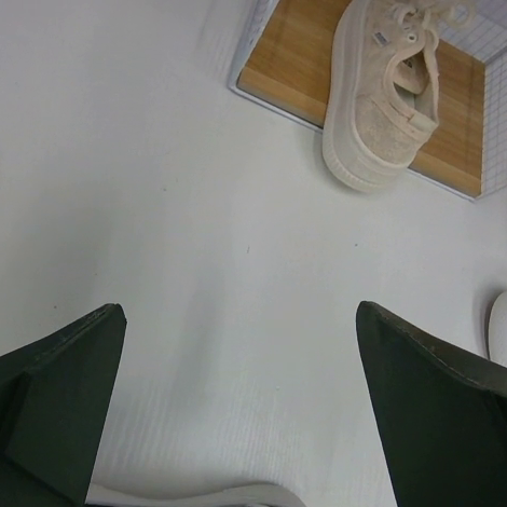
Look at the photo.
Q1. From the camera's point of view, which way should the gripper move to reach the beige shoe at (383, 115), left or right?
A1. Right

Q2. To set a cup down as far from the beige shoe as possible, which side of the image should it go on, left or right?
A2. Left

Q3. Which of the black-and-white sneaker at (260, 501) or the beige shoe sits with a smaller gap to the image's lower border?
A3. The black-and-white sneaker

